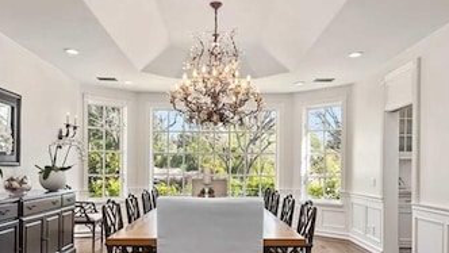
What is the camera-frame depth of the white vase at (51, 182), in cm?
484.2
